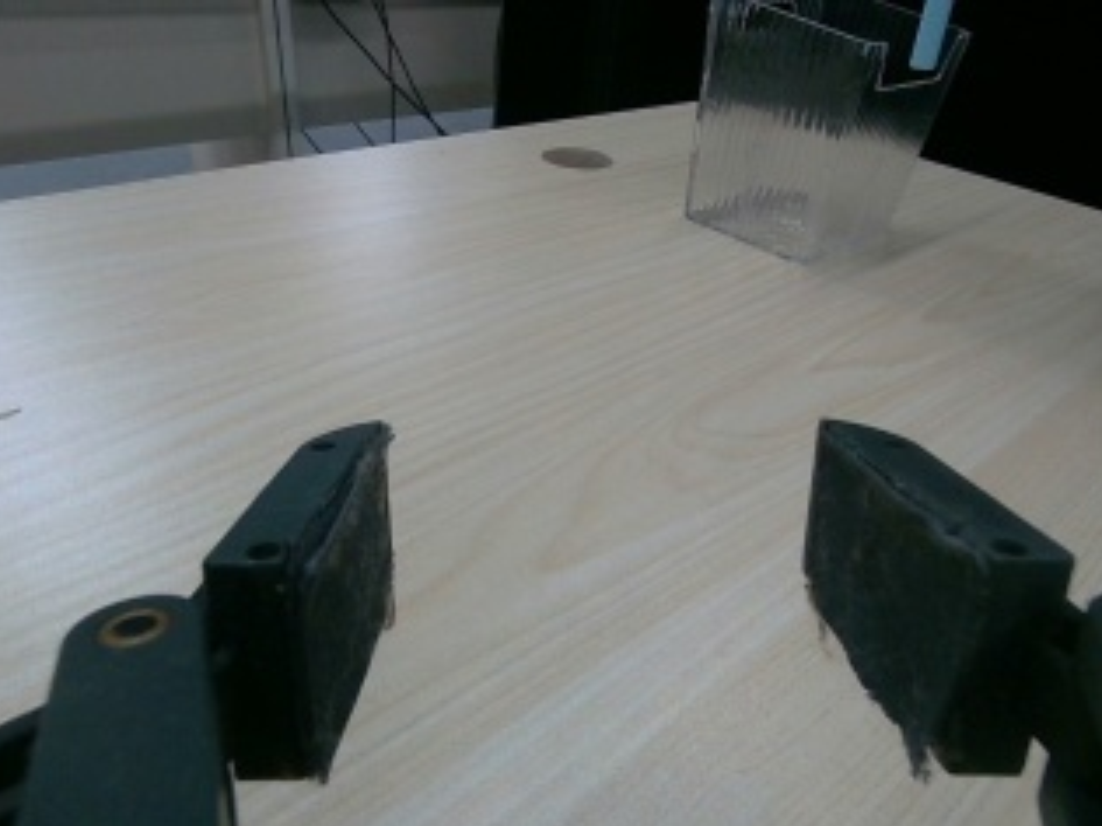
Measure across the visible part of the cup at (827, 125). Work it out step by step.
Actual span ≈ 12.3 cm
Edges: (696, 108), (925, 138)
Apparent span = √((925 - 696)² + (138 - 108)²) = 231 px
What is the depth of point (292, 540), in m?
0.07
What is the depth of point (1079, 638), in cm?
6.5
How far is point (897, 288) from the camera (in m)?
0.38
